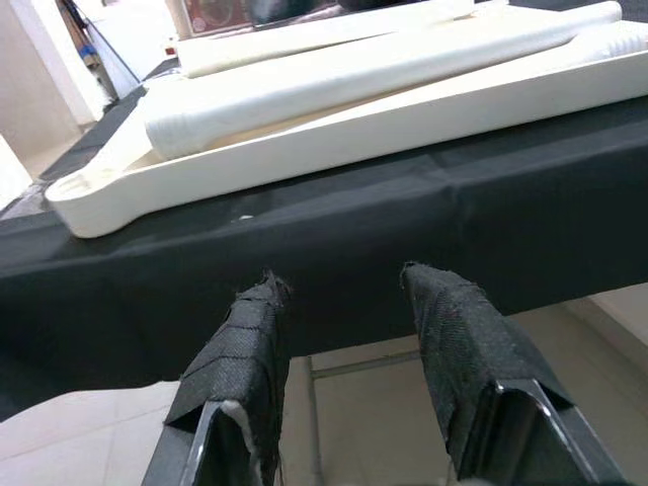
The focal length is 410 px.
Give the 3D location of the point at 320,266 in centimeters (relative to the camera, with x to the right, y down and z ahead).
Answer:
(-0.4, 1.5, 27.0)

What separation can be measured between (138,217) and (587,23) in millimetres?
378

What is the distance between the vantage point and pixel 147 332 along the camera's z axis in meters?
0.292

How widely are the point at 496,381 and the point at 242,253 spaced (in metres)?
0.222

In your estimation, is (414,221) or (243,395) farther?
(414,221)

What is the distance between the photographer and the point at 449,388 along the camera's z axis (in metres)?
0.076

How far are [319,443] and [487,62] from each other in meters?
0.804

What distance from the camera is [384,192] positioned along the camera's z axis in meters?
0.270

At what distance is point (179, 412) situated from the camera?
61mm

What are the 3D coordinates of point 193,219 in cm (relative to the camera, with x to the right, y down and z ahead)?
(-9.5, -1.7, 29.3)

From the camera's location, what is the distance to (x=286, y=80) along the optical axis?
0.993 ft

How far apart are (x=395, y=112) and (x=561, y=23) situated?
6.22 inches

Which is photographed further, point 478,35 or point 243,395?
point 478,35

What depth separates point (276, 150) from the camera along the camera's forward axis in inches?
11.50

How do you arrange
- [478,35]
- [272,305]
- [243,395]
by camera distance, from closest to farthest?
[243,395]
[272,305]
[478,35]

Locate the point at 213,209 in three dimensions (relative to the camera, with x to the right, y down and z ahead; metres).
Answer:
(-0.082, -0.025, 0.297)

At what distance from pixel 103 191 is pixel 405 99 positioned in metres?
0.223

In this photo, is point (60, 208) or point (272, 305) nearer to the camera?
point (272, 305)

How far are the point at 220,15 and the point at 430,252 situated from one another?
1194mm

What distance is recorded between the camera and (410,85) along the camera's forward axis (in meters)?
0.319

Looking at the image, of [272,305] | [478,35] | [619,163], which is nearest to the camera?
[272,305]

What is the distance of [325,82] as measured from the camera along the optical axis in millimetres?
305

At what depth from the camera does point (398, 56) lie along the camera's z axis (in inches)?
12.29
